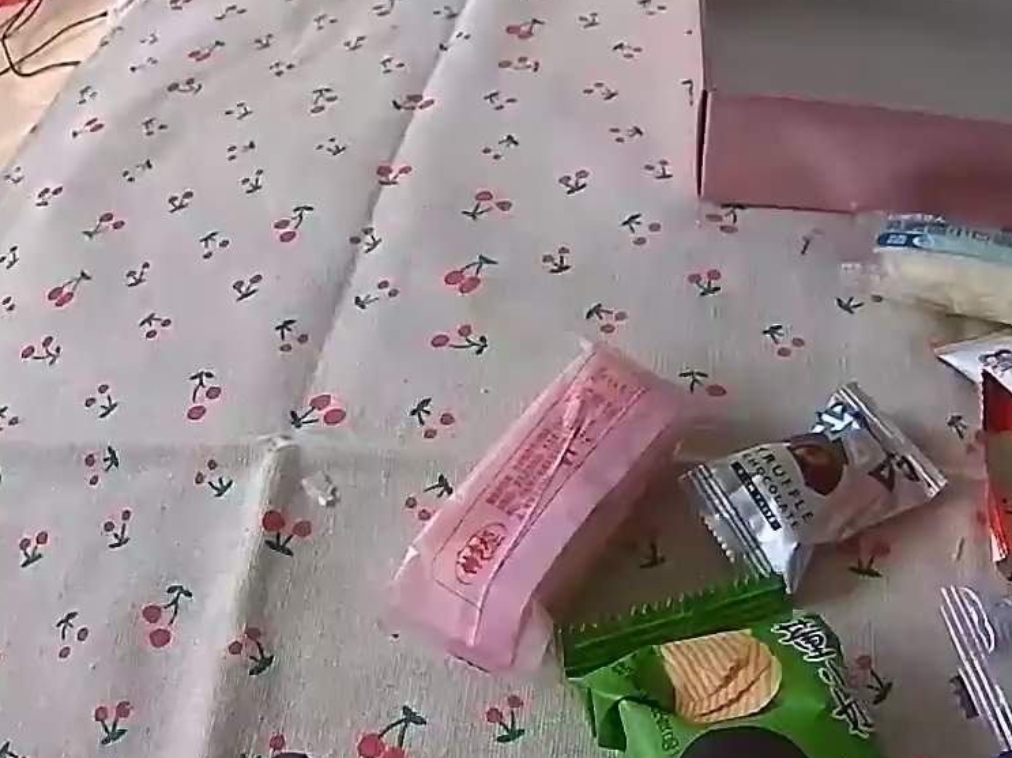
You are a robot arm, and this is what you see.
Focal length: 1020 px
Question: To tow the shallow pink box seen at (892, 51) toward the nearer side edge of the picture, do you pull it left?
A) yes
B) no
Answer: B

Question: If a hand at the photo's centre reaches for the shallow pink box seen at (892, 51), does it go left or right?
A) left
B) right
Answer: B

